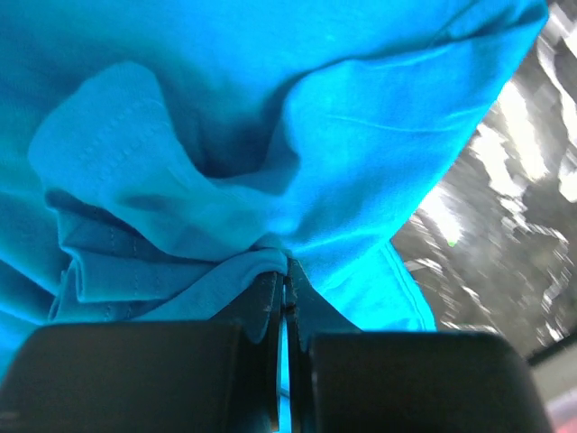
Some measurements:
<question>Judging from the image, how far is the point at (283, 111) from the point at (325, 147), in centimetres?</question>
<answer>1.8 cm.</answer>
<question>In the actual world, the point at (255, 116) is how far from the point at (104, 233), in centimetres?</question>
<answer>6.2 cm.</answer>
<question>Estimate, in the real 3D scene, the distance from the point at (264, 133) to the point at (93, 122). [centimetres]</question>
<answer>4.9 cm.</answer>
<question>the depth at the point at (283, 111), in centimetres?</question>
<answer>10.8 cm.</answer>
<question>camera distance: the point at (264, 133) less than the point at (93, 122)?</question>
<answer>No.</answer>
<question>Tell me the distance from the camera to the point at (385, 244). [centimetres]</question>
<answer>15.1 cm.</answer>
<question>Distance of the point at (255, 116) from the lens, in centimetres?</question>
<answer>11.1 cm.</answer>
